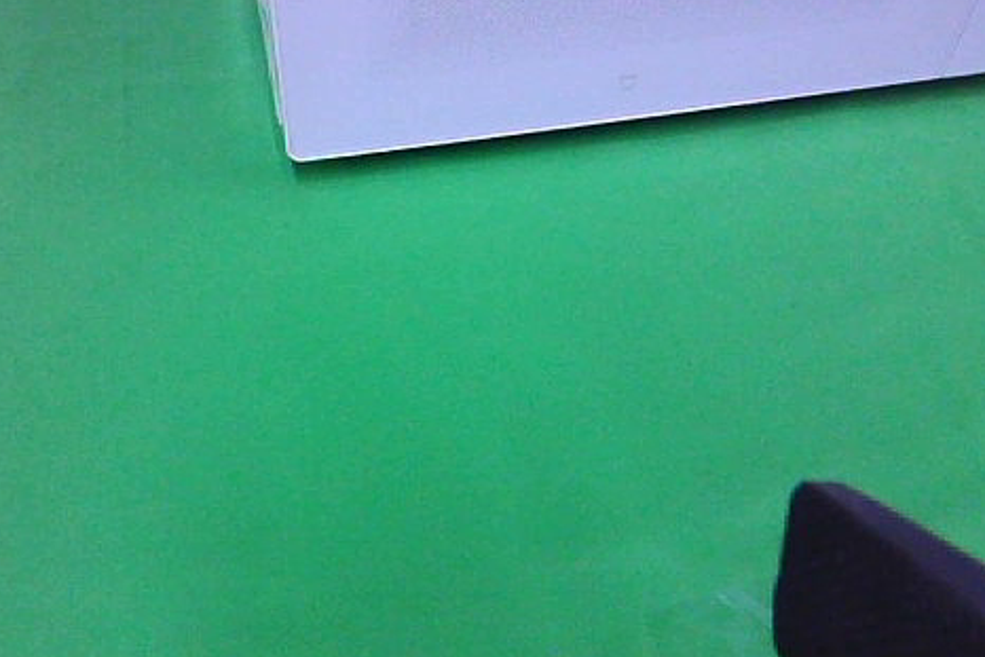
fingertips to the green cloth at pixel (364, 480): 30.4 cm
